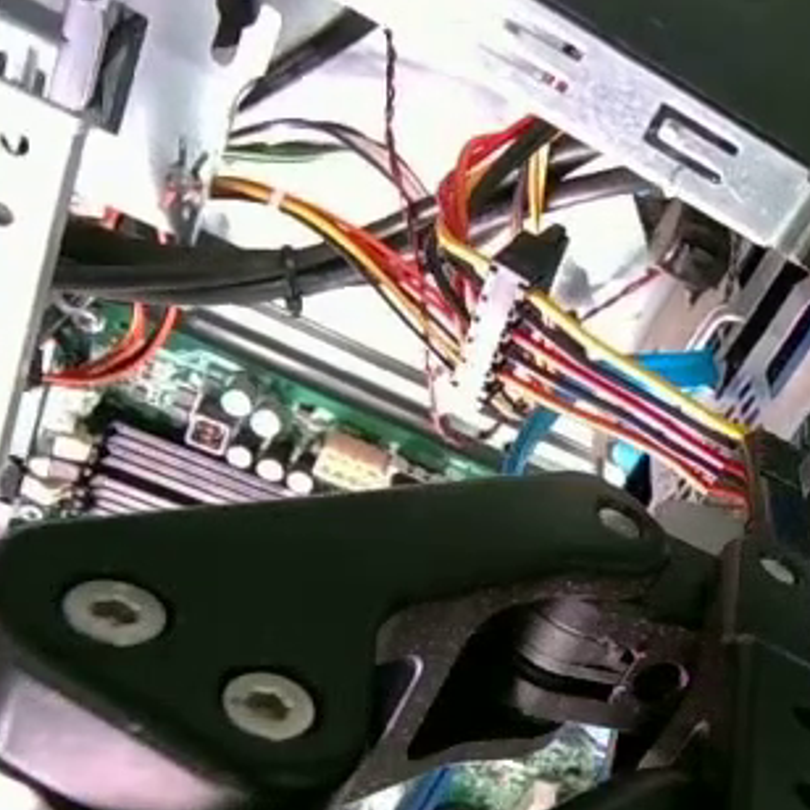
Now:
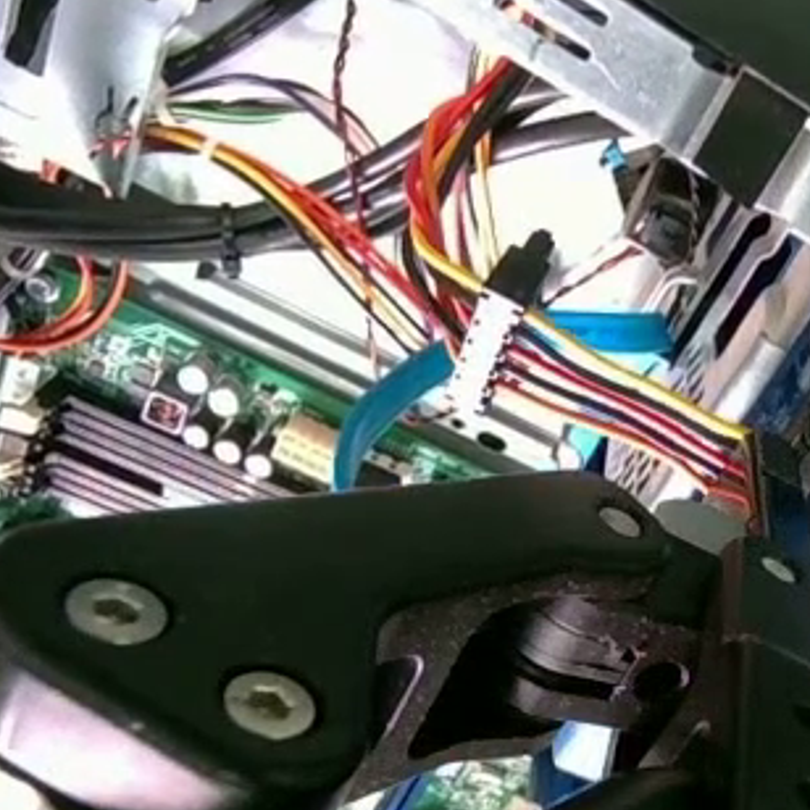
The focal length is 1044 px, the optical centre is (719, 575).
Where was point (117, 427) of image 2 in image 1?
[161, 449]
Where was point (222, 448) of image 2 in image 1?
[264, 466]
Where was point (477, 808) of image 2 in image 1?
[500, 793]
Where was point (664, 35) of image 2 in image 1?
[785, 162]
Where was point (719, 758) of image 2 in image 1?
on the gripper
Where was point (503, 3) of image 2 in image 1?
[649, 139]
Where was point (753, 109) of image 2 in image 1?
out of view
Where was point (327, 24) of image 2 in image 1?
[365, 66]
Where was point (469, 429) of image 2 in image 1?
[496, 440]
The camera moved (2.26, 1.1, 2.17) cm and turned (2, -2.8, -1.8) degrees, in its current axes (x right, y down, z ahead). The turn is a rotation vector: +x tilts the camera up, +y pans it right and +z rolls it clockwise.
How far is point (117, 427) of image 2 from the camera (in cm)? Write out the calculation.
Same point in image 1: (161, 449)
Lens distortion: small
Without the rotation = (161, 449) rotated by (-2, 2.8, 1.8) degrees = (230, 472)
Disparity in x = 230 − 117 = 113 px
Pixels from centre = 230 − 719 = -489 px
Depth = (focal length × move right − pixels from centre × move ahead) ÷ disparity = (1044 × 2.26 − (-489) × 2.17) ÷ 113 = (2359.44 − (-1061.13)) ÷ 113 = 3420.57 ÷ 113 = 30.3 cm
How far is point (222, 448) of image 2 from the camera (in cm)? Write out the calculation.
Same point in image 1: (264, 466)
Lens distortion: small
Without the rotation = (264, 466) rotated by (-2, 2.8, 1.8) degrees = (328, 491)
Disparity in x = 328 − 222 = 106 px
Pixels from centre = 328 − 719 = -391 px
Depth = (focal length × move right − pixels from centre × move ahead) ÷ disparity = (1044 × 2.26 − (-391) × 2.17) ÷ 106 = (2359.44 − (-848.47)) ÷ 106 = 3207.91 ÷ 106 = 30.3 cm
